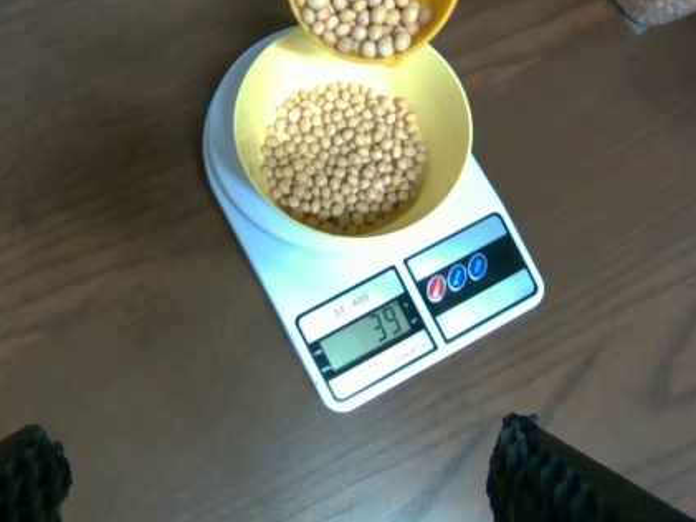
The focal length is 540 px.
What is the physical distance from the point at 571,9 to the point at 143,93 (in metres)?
0.309

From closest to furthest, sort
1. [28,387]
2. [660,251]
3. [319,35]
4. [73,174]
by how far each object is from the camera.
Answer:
[319,35], [28,387], [73,174], [660,251]

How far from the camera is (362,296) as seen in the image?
0.316 m

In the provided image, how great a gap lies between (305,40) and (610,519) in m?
0.262

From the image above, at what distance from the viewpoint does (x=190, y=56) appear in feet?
1.157

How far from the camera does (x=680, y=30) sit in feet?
1.372

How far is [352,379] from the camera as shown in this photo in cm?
30.9

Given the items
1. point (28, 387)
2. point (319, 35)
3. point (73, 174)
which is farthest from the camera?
point (73, 174)

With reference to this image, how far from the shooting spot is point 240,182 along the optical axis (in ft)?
0.950

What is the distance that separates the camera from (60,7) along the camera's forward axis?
34.5cm

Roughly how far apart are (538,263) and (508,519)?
28.6 cm

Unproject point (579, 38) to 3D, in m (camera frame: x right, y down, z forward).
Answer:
(0.162, -0.157, 0.403)

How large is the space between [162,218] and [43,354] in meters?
0.108

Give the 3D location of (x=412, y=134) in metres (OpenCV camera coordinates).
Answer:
(0.035, -0.071, 0.312)

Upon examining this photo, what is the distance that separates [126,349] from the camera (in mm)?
307

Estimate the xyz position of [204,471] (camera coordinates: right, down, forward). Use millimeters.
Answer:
(-83, 122, 301)

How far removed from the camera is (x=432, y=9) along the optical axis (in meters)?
0.219

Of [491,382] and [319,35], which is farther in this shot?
[491,382]

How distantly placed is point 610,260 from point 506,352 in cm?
9.5

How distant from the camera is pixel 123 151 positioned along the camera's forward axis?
33.1 cm

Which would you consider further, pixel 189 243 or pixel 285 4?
pixel 285 4

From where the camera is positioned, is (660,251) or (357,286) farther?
(660,251)

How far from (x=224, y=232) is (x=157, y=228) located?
0.041 m
